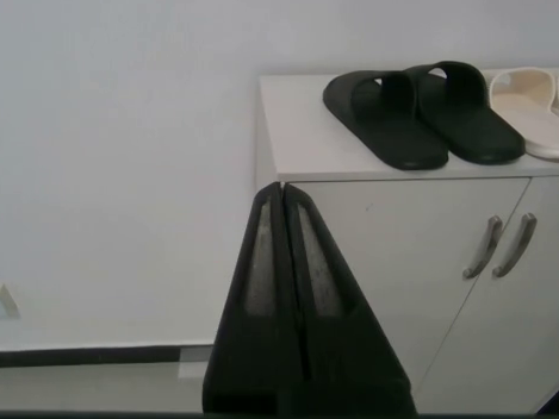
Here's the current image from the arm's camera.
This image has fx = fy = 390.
What is the distance between the camera and pixel 477,113?
45.2 centimeters.
how far is it pixel 89,32 to pixel 224,264
48.6 centimeters.
How far away does pixel 54,229 sit from the point where this was shot?
69.8 centimeters.
Who's farther from the camera here, pixel 89,32 or pixel 354,248?
Pixel 89,32.
how far pixel 477,113 from pixel 54,229
70.9 centimeters.
Looking at this photo, what's the depth of pixel 427,213?
41.5 centimeters.
Tell me the distance between the camera and pixel 18,70.
53.2 centimeters.
Depth of pixel 224,264 from the viewer?
80.5 centimeters.
